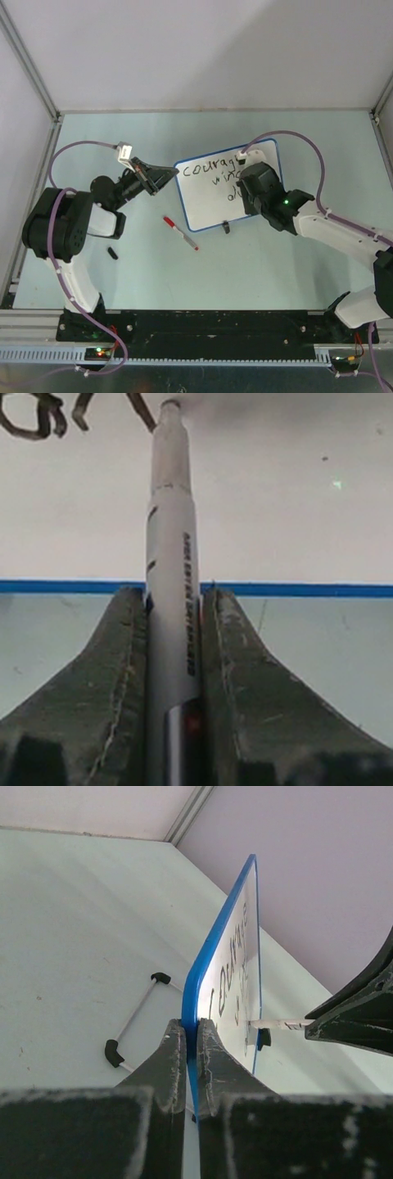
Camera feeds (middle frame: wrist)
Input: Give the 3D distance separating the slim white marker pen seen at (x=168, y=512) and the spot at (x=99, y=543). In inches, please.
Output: 3 inches
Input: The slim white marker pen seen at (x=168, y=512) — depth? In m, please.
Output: 0.15 metres
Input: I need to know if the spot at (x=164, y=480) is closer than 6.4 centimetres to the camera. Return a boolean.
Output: false
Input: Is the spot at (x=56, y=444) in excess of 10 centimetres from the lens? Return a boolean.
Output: true
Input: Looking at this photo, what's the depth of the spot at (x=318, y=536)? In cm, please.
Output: 21 centimetres
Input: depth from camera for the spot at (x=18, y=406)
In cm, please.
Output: 17 centimetres
